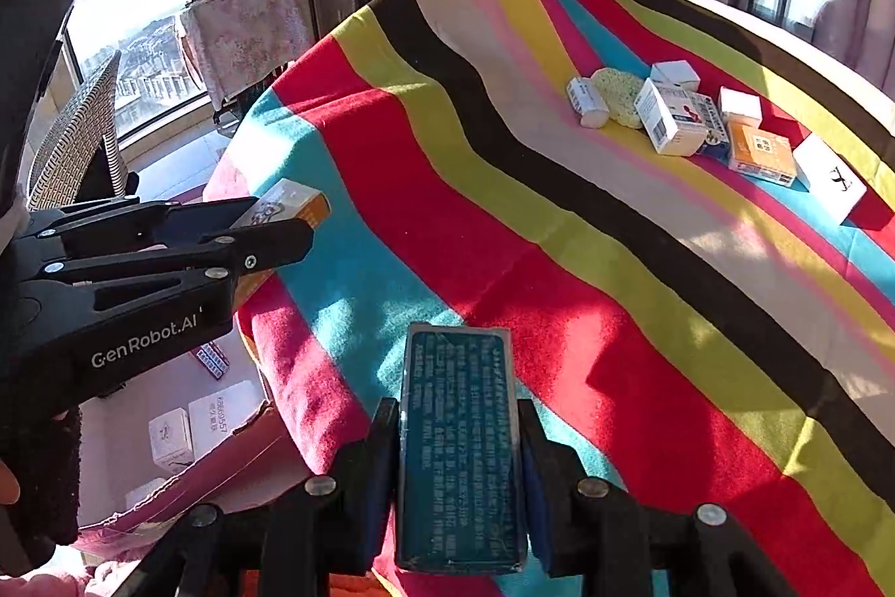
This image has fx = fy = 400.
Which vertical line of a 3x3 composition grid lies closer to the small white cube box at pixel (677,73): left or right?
right
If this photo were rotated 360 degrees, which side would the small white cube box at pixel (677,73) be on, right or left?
right
